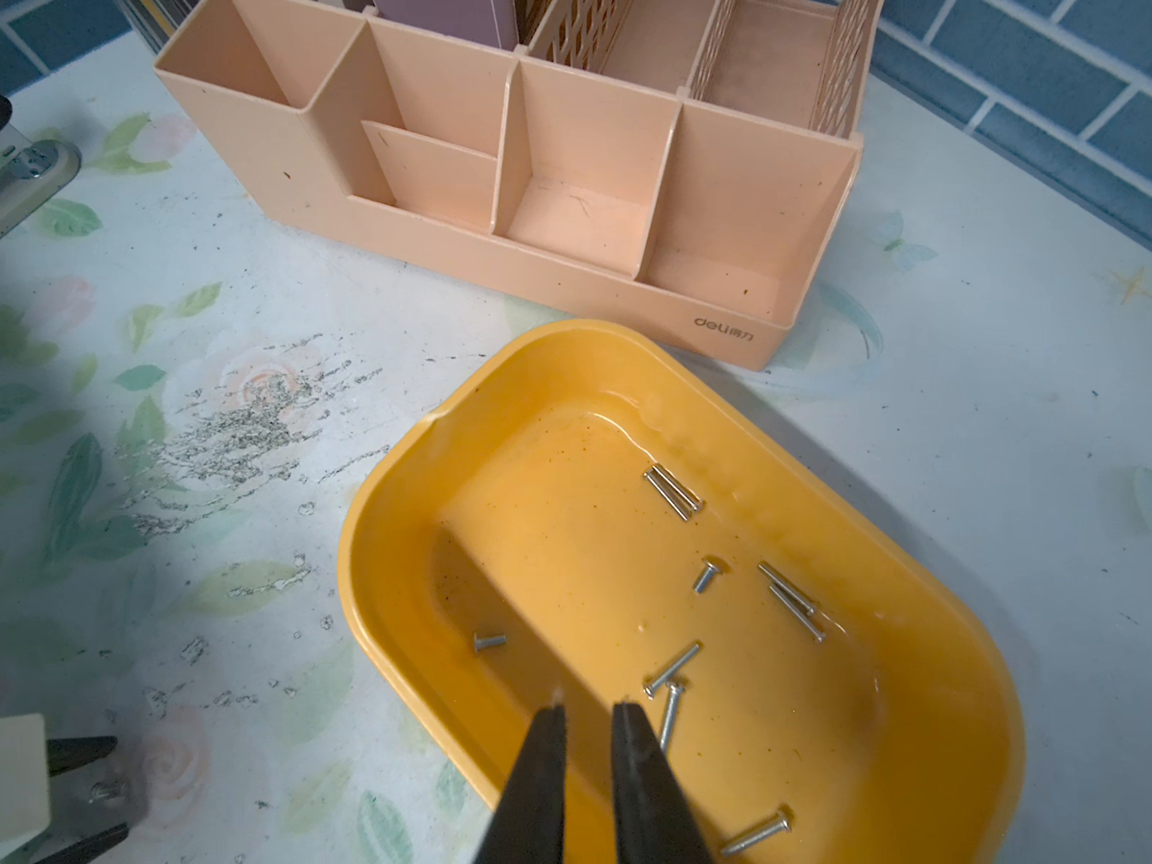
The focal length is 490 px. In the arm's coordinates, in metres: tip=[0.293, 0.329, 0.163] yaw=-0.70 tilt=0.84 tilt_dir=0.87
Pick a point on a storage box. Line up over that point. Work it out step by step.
Storage box: pixel (359, 523)
Going straight down, the gripper lands at: (576, 682)
Gap right in the picture ≈ -0.088 m
Gap up in the picture ≈ 0.057 m
Picture right, in the arm's axes = (cos(yaw), sin(yaw)) = (cos(-0.70), sin(-0.70)) = (0.765, -0.644)
Picture up, in the arm's axes = (-sin(yaw), cos(yaw)) = (0.644, 0.765)
Move = gap right · picture right + gap up · picture up = -0.088 · (0.765, -0.644) + 0.057 · (0.644, 0.765) = (-0.031, 0.100) m
Goal = tip + move = (0.293, 0.329) + (-0.031, 0.100) = (0.262, 0.429) m
Length of the move = √((-0.031)² + 0.100²) = 0.105 m
Already lined up (within 0.02 m)? 0.105 ≥ 0.02, so no
